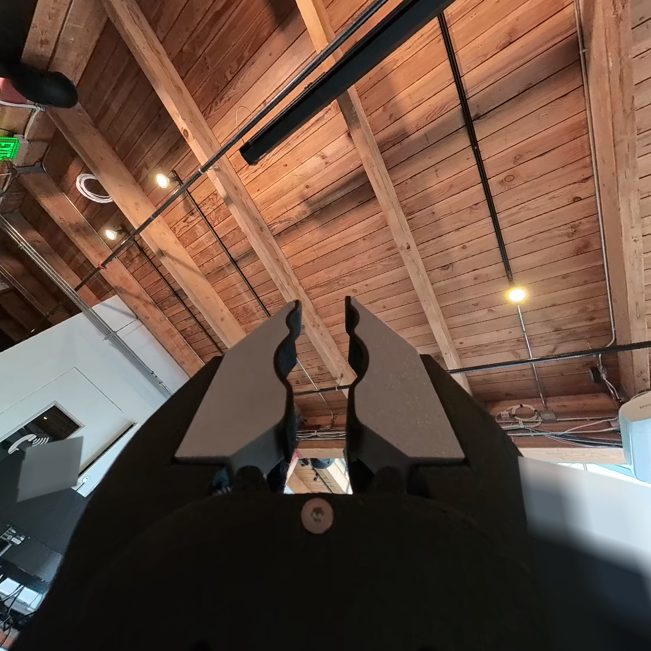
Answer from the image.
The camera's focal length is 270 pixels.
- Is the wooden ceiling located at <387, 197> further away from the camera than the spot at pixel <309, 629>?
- yes
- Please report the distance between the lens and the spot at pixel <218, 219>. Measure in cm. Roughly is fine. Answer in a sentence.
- The spot at pixel <218, 219> is at a depth of 291 cm.
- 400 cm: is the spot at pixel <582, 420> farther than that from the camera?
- no
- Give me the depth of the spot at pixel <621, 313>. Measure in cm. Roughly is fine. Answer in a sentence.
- The spot at pixel <621, 313> sits 195 cm from the camera.
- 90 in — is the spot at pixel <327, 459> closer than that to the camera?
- no
